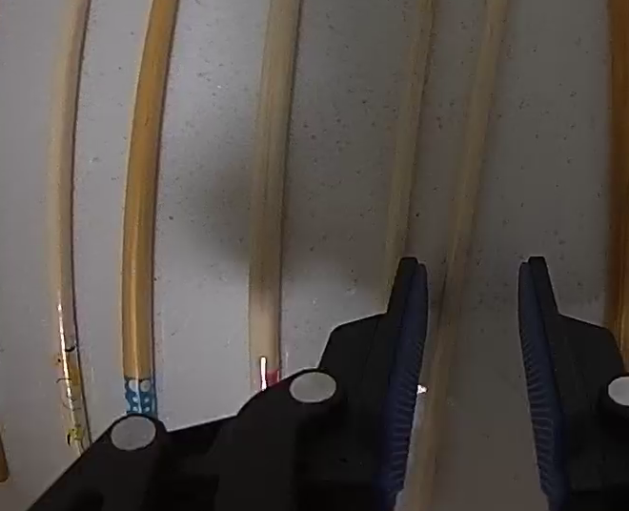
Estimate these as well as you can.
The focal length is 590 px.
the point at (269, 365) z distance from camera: 16cm
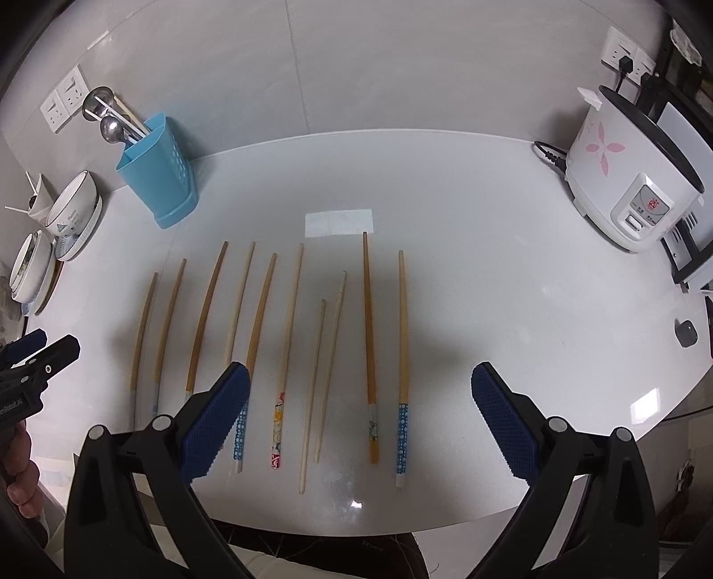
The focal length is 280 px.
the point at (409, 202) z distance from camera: 37cm
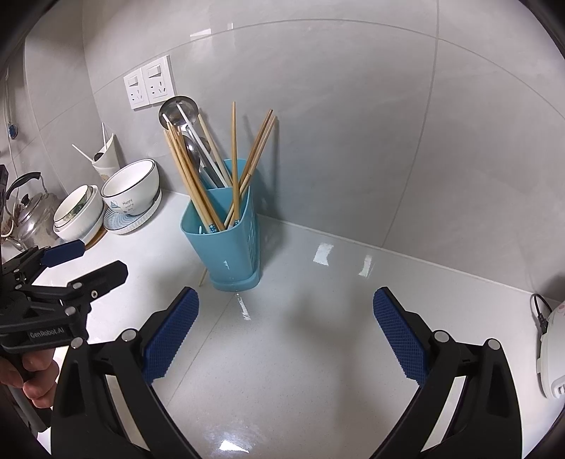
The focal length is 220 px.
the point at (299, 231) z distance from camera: 40cm
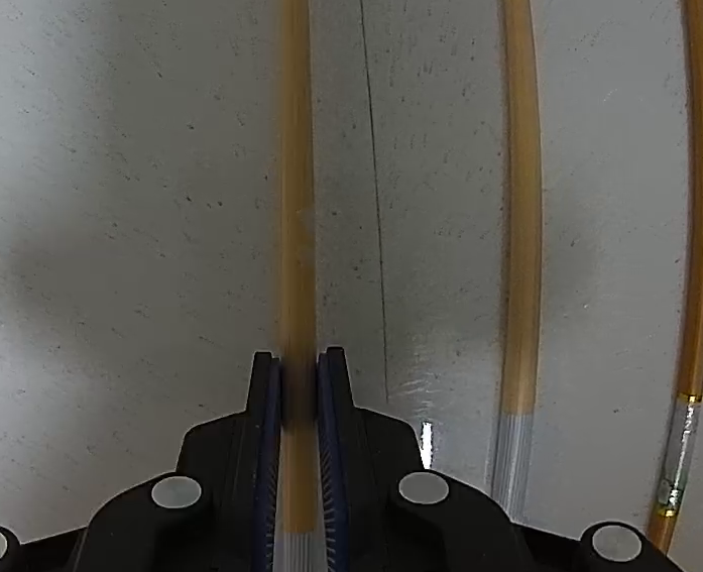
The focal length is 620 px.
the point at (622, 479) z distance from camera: 14cm
